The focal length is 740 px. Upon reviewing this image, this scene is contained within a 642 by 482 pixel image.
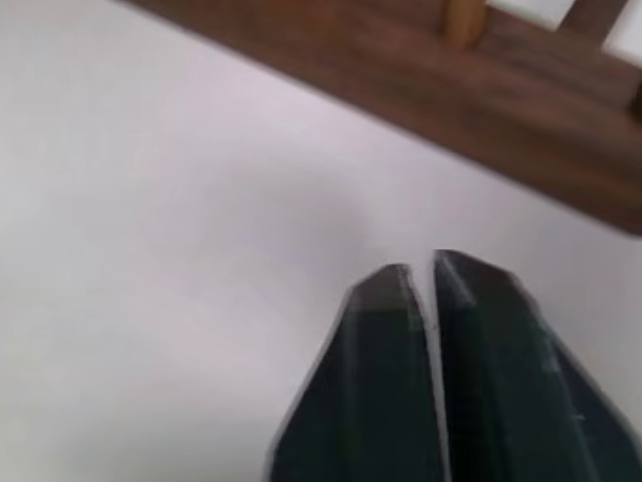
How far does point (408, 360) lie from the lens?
7.1 centimetres

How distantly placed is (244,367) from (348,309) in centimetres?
5.1

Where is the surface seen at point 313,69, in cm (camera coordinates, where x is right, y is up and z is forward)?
(-0.2, 3.7, 16.0)

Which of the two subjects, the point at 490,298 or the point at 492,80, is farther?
the point at 492,80

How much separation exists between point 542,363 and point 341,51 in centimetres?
9.7

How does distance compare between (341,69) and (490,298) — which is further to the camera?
(341,69)

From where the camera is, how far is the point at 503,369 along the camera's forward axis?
6.9 centimetres

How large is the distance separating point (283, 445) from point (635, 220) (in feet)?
0.322

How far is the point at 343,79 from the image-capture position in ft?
0.515

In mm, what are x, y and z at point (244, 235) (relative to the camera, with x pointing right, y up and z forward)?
(-15, 1, 143)

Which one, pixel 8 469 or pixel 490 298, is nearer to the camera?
pixel 490 298

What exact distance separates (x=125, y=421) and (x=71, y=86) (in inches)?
3.19

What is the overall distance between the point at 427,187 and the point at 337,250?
2.4 cm

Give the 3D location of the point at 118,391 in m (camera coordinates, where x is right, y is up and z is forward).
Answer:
(-0.034, -0.026, 0.126)

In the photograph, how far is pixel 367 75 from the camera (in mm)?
152

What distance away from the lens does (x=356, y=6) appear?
0.152 m

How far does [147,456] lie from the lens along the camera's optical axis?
12.0 centimetres

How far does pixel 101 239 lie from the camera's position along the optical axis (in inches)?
5.64

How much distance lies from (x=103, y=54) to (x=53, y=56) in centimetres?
1.1

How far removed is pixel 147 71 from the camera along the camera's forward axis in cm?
16.9

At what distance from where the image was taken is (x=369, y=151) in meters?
0.155
